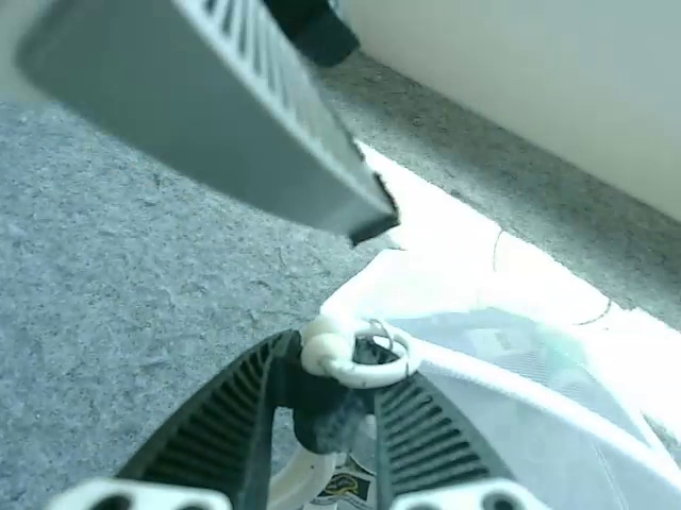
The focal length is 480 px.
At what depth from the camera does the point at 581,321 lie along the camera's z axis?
34.4 cm

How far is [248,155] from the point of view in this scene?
0.071 m

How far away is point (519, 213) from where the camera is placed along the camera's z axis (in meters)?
0.413

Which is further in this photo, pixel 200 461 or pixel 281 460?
pixel 281 460

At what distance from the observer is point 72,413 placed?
239 mm

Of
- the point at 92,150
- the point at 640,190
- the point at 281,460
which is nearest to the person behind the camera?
the point at 281,460

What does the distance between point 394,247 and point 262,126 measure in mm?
293

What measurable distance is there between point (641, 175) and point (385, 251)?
0.274 m

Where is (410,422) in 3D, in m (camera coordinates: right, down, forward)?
(0.011, 0.031, 0.091)

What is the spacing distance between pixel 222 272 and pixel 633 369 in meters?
0.282

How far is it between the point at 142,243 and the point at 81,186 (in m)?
0.070

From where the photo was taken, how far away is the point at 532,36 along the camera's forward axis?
1.442 feet

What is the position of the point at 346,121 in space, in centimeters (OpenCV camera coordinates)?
(-0.6, -12.7, 45.4)

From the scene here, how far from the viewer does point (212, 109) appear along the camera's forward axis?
2.48 inches

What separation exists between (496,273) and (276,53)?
313 millimetres

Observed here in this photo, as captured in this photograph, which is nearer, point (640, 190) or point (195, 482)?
point (195, 482)

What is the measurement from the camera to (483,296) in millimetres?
338

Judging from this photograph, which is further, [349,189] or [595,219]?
[595,219]

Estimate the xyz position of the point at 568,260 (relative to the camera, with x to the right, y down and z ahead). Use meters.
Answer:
(0.173, 0.004, 0.384)

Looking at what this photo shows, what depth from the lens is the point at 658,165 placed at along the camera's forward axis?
0.436 m

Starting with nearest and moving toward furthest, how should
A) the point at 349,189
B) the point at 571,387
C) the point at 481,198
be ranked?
1. the point at 349,189
2. the point at 571,387
3. the point at 481,198

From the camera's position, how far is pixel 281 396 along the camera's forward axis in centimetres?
10.7

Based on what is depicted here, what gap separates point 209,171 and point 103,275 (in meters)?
0.257
